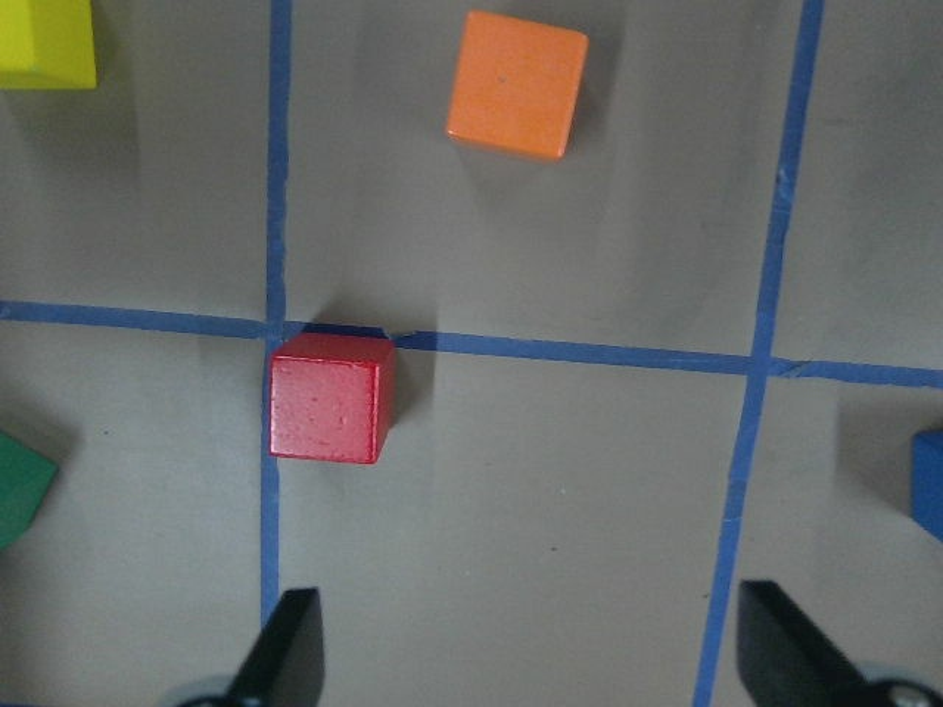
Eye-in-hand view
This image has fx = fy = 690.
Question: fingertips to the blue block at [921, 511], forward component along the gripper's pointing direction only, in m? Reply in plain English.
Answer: Along the gripper's pointing direction, the blue block at [921, 511] lies ahead of the fingertips by 0.186 m.

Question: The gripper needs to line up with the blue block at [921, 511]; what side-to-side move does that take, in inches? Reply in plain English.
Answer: To line the gripper up with the blue block at [921, 511], it needs to move 8.5 in right.

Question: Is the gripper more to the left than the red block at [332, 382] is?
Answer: Nope.

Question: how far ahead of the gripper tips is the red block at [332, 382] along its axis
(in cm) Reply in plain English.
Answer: Projected onto the approach axis, the distance from the fingertips to the red block at [332, 382] comes to 14.3 cm.

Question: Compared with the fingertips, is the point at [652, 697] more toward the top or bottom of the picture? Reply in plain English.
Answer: The point at [652, 697] is closer to the bottom edge than the fingertips.

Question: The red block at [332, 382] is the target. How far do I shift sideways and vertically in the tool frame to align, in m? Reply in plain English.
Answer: Aligning the claw with the red block at [332, 382] in the gripper's own frame takes 0.074 m left and 0.030 m up.

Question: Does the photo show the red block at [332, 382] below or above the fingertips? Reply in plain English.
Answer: The red block at [332, 382] appears above the fingertips in the photo.

